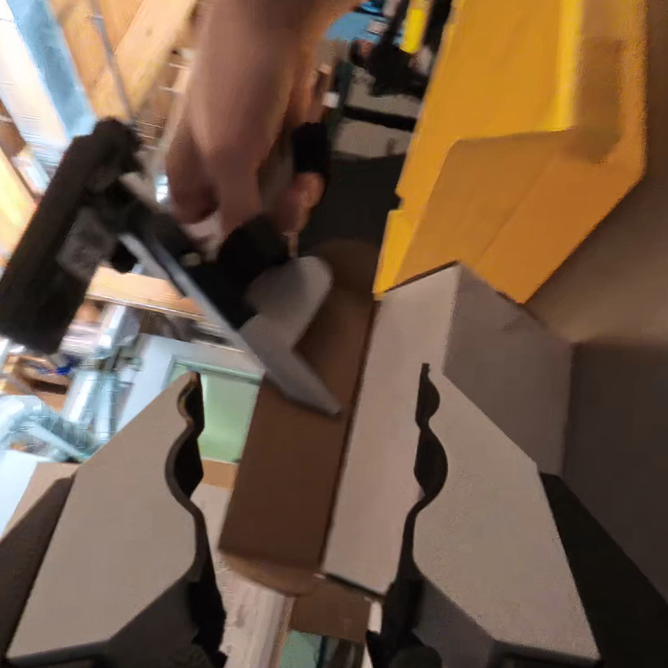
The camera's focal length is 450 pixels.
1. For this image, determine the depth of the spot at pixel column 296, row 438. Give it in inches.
8.7 inches
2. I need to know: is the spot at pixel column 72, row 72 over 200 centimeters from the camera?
yes
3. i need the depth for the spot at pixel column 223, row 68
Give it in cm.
21.3 centimeters
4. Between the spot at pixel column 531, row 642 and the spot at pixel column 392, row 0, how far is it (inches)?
213.4 inches
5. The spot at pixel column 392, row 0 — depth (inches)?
182.0 inches
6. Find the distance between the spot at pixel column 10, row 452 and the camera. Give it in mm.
2581 millimeters
